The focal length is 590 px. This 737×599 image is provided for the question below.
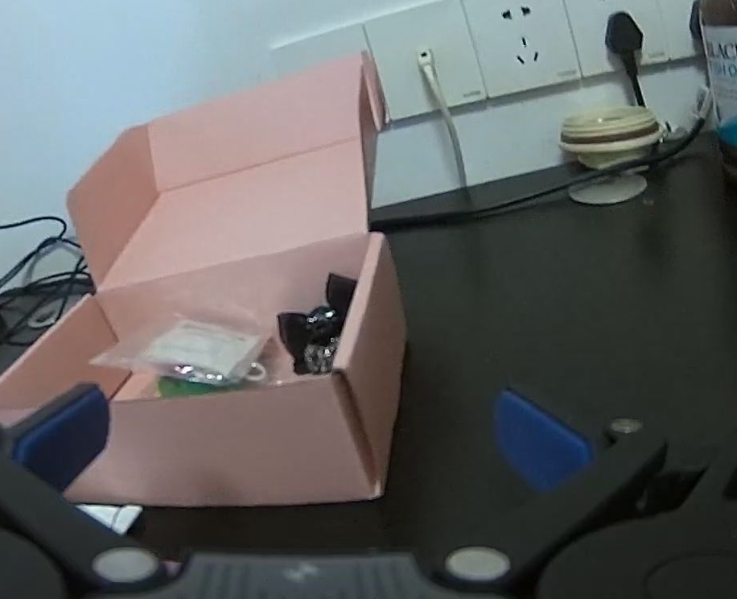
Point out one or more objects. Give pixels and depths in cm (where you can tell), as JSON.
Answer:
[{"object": "clear plastic bag", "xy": [187, 348]}, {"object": "wall sockets", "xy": [519, 46], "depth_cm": 45.2}]

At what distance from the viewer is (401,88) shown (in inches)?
18.84

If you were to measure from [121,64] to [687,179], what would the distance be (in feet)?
1.635

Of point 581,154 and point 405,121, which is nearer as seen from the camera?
point 581,154

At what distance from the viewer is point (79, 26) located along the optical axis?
1.596ft

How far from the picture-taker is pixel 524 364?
0.256 meters

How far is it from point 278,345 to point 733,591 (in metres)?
0.273

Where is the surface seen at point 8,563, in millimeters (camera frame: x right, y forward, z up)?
(-37, 50, -29)

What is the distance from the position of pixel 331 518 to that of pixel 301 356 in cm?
10.2

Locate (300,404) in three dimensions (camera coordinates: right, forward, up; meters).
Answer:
(-0.021, 0.185, -0.033)

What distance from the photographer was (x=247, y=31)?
47.7cm

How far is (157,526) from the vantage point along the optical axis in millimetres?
215

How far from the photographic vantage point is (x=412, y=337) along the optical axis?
0.304 m

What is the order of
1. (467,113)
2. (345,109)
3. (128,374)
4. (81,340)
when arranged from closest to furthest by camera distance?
1. (81,340)
2. (128,374)
3. (345,109)
4. (467,113)

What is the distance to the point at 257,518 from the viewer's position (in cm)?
21.2

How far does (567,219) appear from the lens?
1.240 ft

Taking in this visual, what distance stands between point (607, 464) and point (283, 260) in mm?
229

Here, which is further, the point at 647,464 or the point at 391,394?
the point at 391,394
